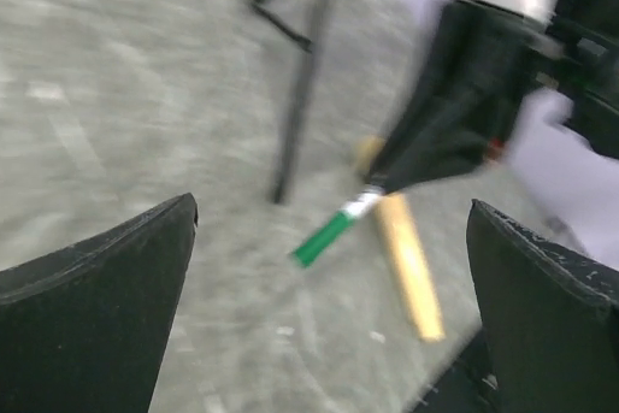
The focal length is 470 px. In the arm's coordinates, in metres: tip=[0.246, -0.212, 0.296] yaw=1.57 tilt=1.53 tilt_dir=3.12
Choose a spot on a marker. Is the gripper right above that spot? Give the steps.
Marker: pixel (306, 253)
Spot straight below the gripper: (112, 367)
Offset right in the image ≈ 0.047 m
Offset up in the image ≈ 0.033 m
Image right, in the arm's axes = (cos(yaw), sin(yaw)) = (cos(1.57), sin(1.57)) = (0.001, 1.000)
Image up, in the arm's axes = (-sin(yaw), cos(yaw)) = (-1.000, 0.001)
Move = offset right * image right + offset up * image up = 0.047 * (0.001, 1.000) + 0.033 * (-1.000, 0.001) = (-0.033, 0.047) m
Goal = tip + move = (0.246, -0.212) + (-0.033, 0.047) = (0.213, -0.165) m
Distance to move = sqrt((-0.033)^2 + 0.047^2) = 0.057 m
Lined up (within 0.02 m)? 0.057 >= 0.02, so no
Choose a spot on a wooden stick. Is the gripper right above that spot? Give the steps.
Wooden stick: pixel (391, 211)
Spot straight below the gripper: (112, 367)
Offset right in the image ≈ 0.240 m
Offset up in the image ≈ 0.195 m
Image right, in the arm's axes = (cos(yaw), sin(yaw)) = (cos(1.57), sin(1.57)) = (0.001, 1.000)
Image up, in the arm's axes = (-sin(yaw), cos(yaw)) = (-1.000, 0.001)
Move = offset right * image right + offset up * image up = 0.240 * (0.001, 1.000) + 0.195 * (-1.000, 0.001) = (-0.195, 0.240) m
Goal = tip + move = (0.246, -0.212) + (-0.195, 0.240) = (0.051, 0.028) m
Distance to move = sqrt((-0.195)^2 + 0.240^2) = 0.309 m
Lined up (within 0.02 m)? 0.309 >= 0.02, so no
